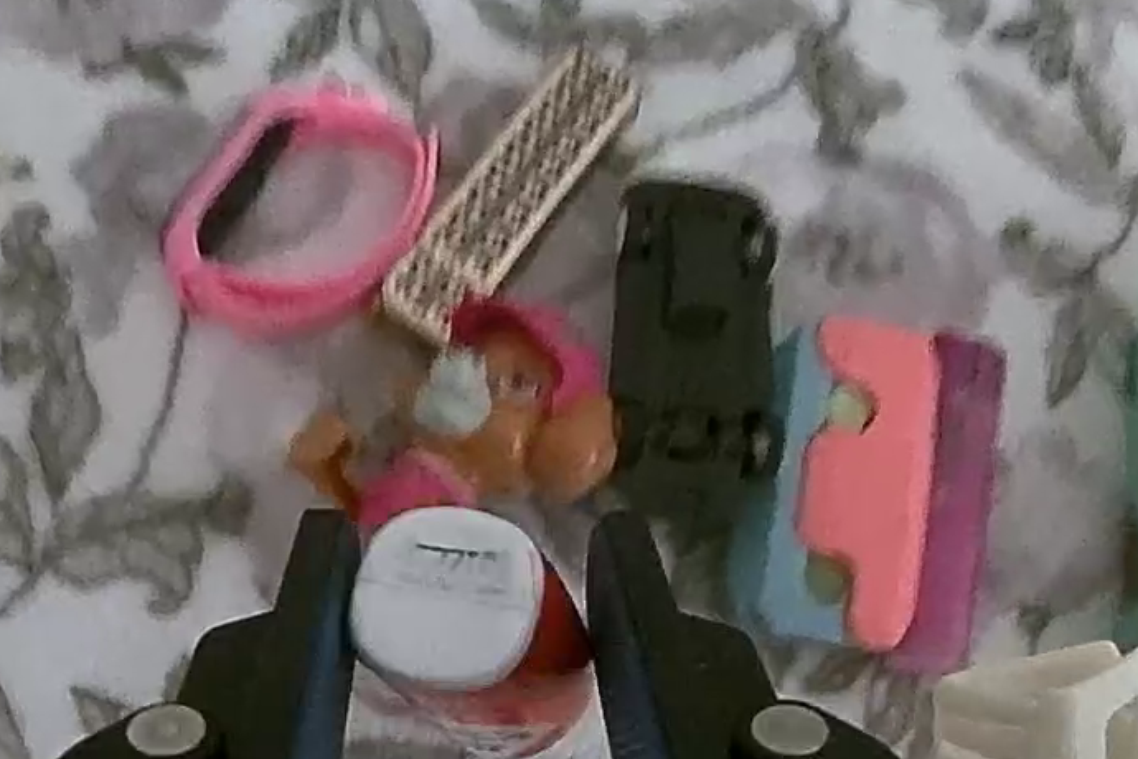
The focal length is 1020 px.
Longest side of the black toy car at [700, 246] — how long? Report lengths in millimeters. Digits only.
73
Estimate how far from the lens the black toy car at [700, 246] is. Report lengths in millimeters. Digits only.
211
